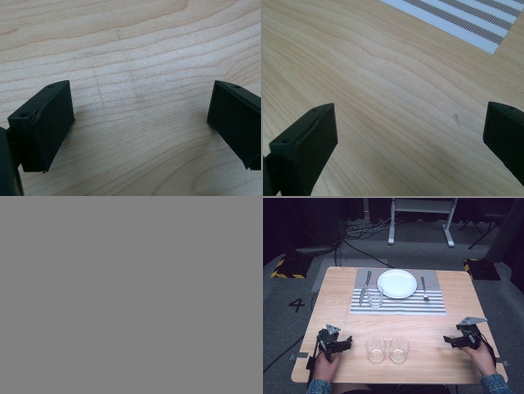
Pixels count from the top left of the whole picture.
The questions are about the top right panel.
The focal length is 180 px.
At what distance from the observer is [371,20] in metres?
0.190

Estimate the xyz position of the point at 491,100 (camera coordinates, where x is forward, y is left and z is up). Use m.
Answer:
(0.144, -0.081, -0.002)

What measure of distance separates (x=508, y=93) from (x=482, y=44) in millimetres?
54

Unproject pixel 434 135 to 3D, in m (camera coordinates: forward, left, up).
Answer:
(0.134, -0.031, -0.028)

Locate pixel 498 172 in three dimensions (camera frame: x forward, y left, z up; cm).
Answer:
(12.1, -7.2, -5.2)

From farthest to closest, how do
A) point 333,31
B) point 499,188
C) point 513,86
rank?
point 333,31, point 513,86, point 499,188

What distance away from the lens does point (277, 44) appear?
182mm

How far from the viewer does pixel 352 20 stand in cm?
19.2

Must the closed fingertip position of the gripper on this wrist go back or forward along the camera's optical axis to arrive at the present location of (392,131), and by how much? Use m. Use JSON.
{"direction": "forward", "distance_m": 0.025}

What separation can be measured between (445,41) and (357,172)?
141 mm

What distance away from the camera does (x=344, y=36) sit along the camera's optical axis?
0.597 ft

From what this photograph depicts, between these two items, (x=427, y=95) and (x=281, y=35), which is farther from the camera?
(x=281, y=35)

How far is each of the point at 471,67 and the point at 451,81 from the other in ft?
0.081

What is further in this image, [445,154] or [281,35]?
[281,35]

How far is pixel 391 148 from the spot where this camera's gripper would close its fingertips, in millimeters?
38

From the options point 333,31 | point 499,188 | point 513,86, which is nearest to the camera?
point 499,188

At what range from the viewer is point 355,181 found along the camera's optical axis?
0.404 feet

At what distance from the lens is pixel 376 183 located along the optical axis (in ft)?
0.399

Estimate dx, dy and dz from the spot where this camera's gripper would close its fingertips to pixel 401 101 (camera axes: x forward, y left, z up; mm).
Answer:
(35, 4, 3)

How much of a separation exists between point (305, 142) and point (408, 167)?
8.1 centimetres

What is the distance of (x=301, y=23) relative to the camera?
0.193 meters

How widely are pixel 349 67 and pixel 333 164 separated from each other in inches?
3.34

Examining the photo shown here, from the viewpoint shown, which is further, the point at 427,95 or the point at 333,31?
the point at 333,31

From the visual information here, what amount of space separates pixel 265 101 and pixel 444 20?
18.7 centimetres

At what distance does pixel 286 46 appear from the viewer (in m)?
0.180

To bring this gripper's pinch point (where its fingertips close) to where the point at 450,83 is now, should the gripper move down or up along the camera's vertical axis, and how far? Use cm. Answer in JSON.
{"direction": "up", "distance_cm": 1.9}

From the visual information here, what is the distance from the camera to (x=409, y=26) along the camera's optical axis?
0.601ft
